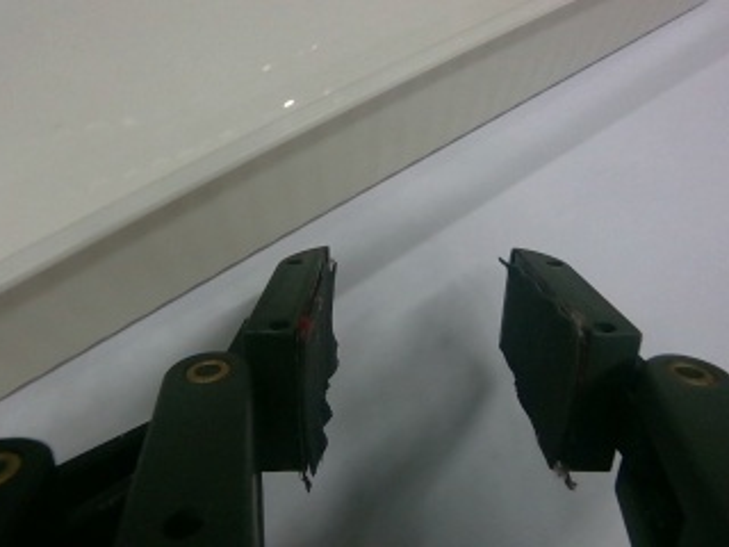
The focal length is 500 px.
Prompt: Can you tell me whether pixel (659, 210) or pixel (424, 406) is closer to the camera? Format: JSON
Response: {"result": "pixel (424, 406)"}

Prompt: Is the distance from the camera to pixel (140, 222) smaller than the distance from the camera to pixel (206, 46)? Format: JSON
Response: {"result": true}

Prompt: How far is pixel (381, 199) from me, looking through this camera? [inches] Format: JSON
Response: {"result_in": 5.3}

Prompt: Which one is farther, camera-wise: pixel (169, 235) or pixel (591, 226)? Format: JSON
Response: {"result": "pixel (591, 226)"}

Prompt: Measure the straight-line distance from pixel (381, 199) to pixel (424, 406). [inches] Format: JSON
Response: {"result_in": 2.2}

